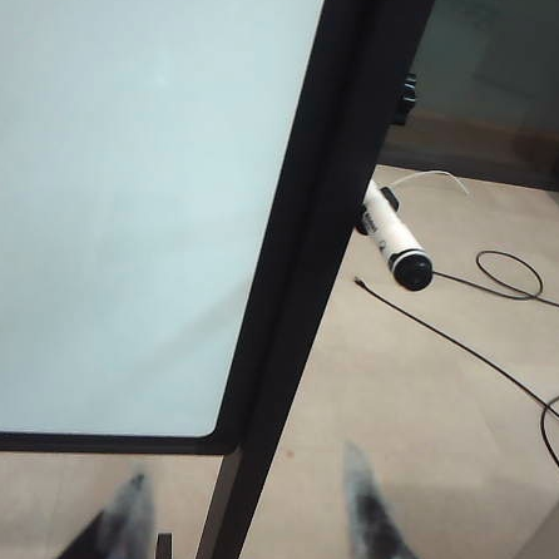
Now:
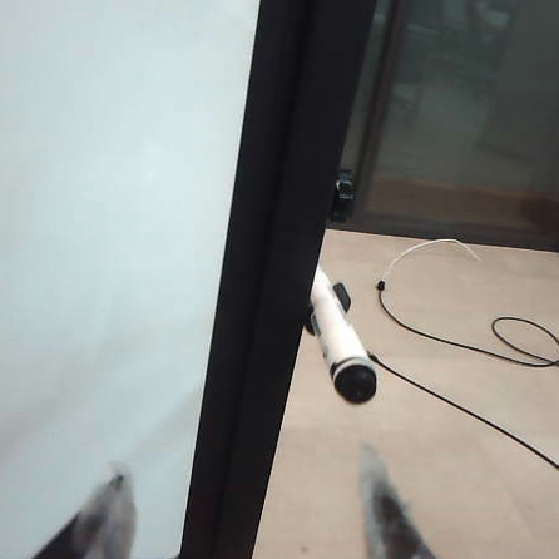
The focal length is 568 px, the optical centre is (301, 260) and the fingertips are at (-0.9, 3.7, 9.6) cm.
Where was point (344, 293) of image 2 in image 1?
[391, 196]
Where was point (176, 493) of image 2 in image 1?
[215, 378]
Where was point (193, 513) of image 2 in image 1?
[230, 397]
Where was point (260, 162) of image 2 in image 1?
[334, 57]
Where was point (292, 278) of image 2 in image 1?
[353, 176]
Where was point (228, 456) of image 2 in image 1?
[269, 345]
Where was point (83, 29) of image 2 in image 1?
out of view
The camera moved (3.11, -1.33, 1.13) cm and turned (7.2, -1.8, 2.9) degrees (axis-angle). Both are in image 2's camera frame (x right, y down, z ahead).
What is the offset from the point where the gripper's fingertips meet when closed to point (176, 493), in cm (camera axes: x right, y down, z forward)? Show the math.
Match in image 1: (215, 378)
Lens distortion: small
Without the rotation = (215, 378) rotated by (-7.2, 1.8, -2.9) degrees = (239, 458)
Parallax in x = 239 − 176 = 63 px
Pixels from centre = 239 − 301 = -62 px
Depth = (focal length × move right − pixels from centre × move ahead) ÷ parallax = (568 × 3.11 − (-62) × 1.13) ÷ 63 = (1766.48 − (-70.06)) ÷ 63 = 1836.54 ÷ 63 = 29.2 cm
Right of the camera = (x − centre x) × depth ÷ focal length = (176 − 301) × 29.2 ÷ 568 = -6.4 cm
Down from the camera = (y − centre y) × depth ÷ focal length = (493 − 260) × 29.2 ÷ 568 = 12.0 cm
From the fingertips = (right, down, depth) − fingertips = (-6.4, 12.0, 29.2) − (-0.9, 3.7, 9.6) = (-5.5, 8.3, 19.6) cm
Between the fingers? no
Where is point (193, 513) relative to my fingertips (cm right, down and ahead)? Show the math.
Match in image 1: (230, 397)
Lens distortion: small
Without the rotation = (230, 397) rotated by (-7.2, 1.8, -2.9) degrees = (255, 478)
Parallax in x = 255 − 193 = 62 px
Pixels from centre = 255 − 301 = -46 px
Depth = (focal length × move right − pixels from centre × move ahead) ÷ parallax = (568 × 3.11 − (-46) × 1.13) ÷ 62 = (1766.48 − (-51.98)) ÷ 62 = 1818.46 ÷ 62 = 29.3 cm
Right of the camera = (x − centre x) × depth ÷ focal length = (193 − 301) × 29.3 ÷ 568 = -5.6 cm
Down from the camera = (y − centre y) × depth ÷ focal length = (513 − 260) × 29.3 ÷ 568 = 13.1 cm
From the fingertips = (right, down, depth) − fingertips = (-5.6, 13.1, 29.3) − (-0.9, 3.7, 9.6) = (-4.7, 9.4, 19.7) cm
Between the fingers? no
